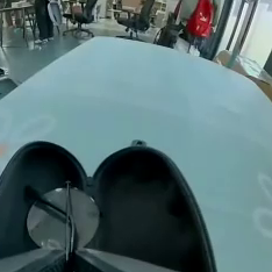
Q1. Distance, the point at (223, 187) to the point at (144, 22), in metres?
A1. 3.666

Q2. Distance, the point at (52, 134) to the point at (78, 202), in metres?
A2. 0.103

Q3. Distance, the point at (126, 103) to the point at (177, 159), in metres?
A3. 0.117

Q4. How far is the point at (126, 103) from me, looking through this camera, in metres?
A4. 0.274

